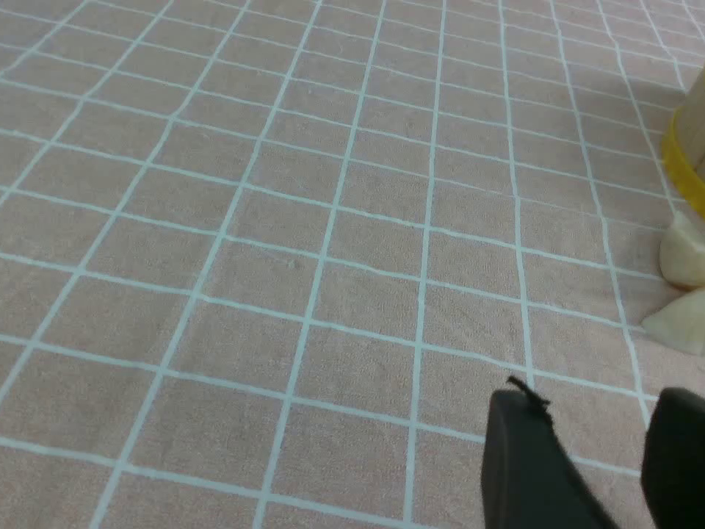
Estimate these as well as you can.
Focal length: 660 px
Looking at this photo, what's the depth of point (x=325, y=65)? 46.8 centimetres
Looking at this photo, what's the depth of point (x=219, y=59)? 44.4 centimetres
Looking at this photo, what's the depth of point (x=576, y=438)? 27.1 centimetres
